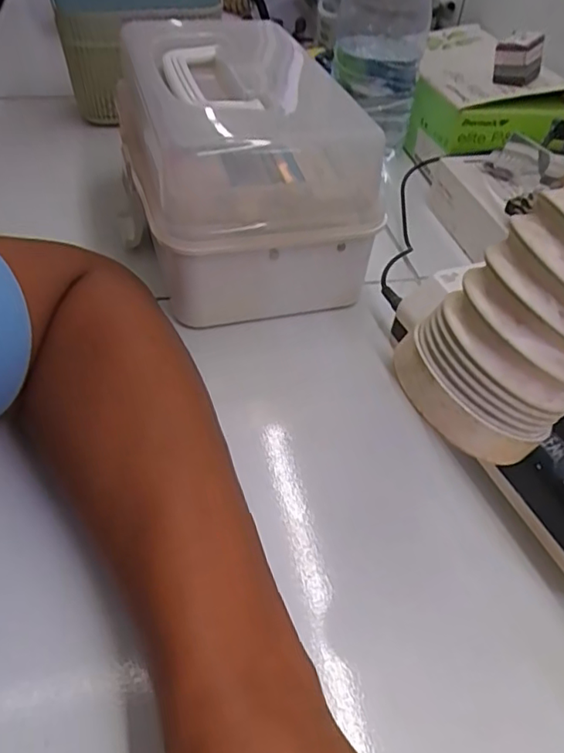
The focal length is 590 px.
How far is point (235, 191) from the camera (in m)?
0.37
